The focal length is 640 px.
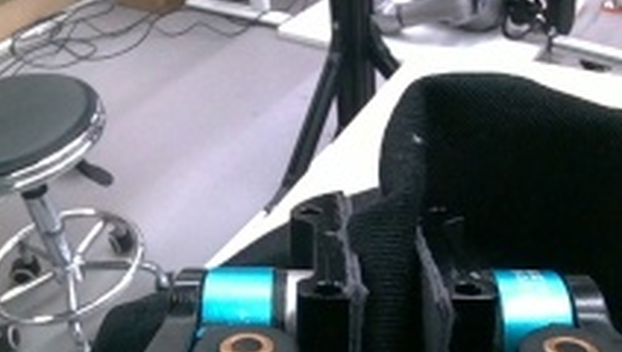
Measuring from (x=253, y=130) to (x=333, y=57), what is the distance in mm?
390

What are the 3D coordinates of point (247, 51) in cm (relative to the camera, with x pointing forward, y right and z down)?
(219.5, -21.4, -42.2)

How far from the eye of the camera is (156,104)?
194.5cm

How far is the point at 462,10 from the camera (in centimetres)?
200.1

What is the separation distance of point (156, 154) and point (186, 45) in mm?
682

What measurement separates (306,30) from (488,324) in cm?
219.5

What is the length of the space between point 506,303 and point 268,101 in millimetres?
1856

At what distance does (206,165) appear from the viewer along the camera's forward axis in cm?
166.6

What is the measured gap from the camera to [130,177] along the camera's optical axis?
1649 millimetres

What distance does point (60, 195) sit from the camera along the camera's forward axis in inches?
63.32

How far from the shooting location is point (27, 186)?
95.9cm

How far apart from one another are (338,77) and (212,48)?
0.866 m

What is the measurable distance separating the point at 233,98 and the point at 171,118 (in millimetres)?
198

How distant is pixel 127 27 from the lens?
244.6 centimetres

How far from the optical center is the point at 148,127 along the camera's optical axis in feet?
6.045

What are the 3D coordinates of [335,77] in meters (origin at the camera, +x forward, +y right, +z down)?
(1.489, 0.058, -0.225)

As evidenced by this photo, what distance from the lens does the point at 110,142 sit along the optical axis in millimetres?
1789

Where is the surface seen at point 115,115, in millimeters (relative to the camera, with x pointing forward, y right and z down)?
(1908, -582, -178)
